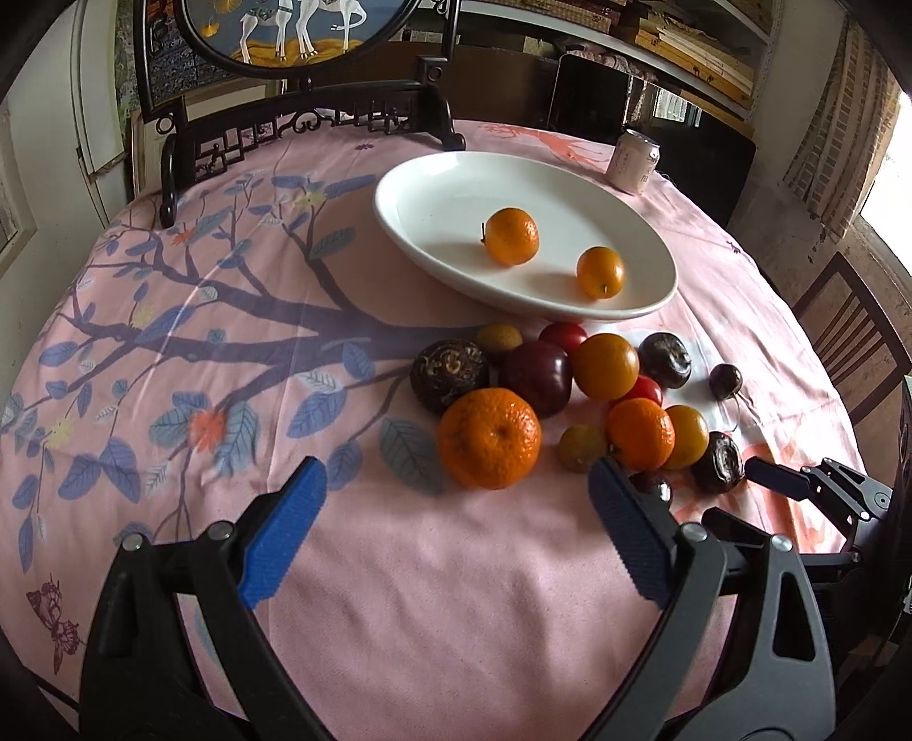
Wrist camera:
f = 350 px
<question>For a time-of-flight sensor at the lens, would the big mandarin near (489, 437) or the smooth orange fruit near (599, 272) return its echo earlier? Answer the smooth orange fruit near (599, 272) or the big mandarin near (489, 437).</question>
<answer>The big mandarin</answer>
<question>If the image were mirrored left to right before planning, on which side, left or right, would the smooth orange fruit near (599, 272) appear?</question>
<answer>Left</answer>
